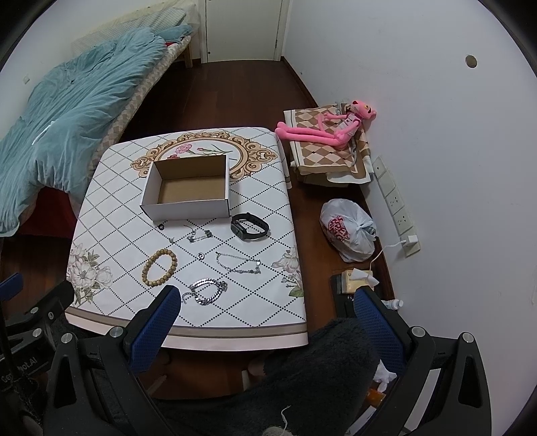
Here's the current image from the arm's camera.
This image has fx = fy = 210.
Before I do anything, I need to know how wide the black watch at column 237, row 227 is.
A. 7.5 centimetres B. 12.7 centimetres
A
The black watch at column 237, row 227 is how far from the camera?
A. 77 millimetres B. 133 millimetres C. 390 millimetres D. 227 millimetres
C
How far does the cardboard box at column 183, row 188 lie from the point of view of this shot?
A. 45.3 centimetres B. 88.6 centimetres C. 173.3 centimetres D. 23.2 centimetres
A
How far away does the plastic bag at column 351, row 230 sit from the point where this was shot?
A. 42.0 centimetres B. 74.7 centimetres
B
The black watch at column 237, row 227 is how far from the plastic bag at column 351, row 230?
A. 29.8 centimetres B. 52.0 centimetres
B
